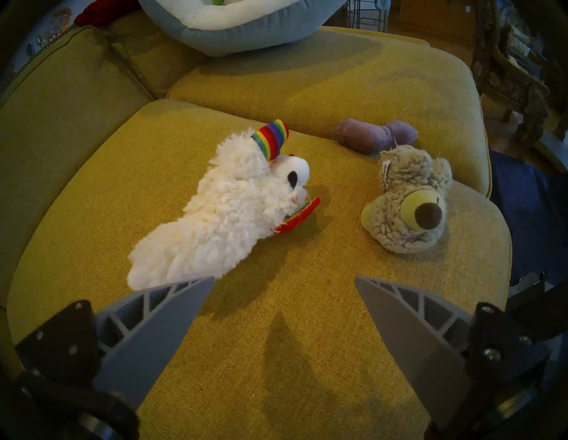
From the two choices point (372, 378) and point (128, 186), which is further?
point (128, 186)

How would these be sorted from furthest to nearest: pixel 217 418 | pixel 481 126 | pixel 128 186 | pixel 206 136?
pixel 481 126, pixel 206 136, pixel 128 186, pixel 217 418

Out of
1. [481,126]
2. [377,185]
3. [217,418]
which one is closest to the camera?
[217,418]

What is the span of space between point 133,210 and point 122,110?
33.6cm

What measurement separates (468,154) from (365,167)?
198mm

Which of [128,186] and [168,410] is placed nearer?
[168,410]

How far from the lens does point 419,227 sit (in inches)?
5.91

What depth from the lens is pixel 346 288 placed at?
16.7 cm

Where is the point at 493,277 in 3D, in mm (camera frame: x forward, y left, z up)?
(164, -194, -52)

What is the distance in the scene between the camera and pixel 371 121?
0.320 metres

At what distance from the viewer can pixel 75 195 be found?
0.920 ft

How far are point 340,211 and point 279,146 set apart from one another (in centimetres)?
8.5

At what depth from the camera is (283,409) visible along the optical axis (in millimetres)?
127

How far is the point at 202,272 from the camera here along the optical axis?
13.7 centimetres

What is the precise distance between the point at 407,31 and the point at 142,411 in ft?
15.157

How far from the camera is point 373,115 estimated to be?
0.323 metres

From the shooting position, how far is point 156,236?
13.2 centimetres

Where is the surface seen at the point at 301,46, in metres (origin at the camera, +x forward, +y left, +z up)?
(0.457, -0.043, 0.410)

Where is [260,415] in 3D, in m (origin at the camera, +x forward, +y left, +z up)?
(0.126, 0.016, -0.131)

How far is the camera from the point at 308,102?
35.4 centimetres

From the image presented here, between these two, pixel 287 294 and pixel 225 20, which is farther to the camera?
pixel 225 20

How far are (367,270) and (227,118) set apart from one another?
31.6 cm

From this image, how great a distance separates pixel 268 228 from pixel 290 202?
0.027 metres
